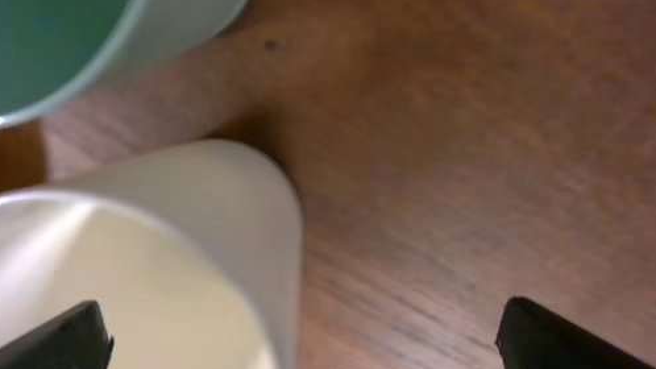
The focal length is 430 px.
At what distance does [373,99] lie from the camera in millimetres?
140

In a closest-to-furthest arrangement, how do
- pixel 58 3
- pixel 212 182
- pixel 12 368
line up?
1. pixel 12 368
2. pixel 212 182
3. pixel 58 3

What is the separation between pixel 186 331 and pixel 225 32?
0.317ft

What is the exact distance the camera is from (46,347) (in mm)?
72

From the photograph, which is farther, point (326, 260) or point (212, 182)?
point (326, 260)

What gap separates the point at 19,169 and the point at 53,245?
76 millimetres

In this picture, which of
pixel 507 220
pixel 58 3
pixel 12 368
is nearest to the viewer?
pixel 12 368

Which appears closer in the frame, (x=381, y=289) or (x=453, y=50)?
(x=453, y=50)

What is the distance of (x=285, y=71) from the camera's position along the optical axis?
0.460 ft

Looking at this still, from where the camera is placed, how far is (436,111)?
5.50 inches

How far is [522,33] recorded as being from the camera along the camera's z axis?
130mm

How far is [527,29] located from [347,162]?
0.226ft

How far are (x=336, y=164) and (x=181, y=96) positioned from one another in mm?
59

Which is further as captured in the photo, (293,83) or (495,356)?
(495,356)

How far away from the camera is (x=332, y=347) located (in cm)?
17.2

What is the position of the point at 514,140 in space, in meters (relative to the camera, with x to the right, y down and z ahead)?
(0.060, -0.014, 0.140)

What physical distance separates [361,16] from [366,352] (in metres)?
0.12

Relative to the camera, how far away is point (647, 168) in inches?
5.47

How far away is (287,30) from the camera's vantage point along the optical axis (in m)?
0.14

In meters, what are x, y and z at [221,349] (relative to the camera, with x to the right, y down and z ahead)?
(-0.031, 0.049, 0.126)

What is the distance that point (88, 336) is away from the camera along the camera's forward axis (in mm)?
86

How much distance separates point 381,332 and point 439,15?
0.12 meters

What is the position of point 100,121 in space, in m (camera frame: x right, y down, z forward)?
(-0.083, -0.023, 0.152)
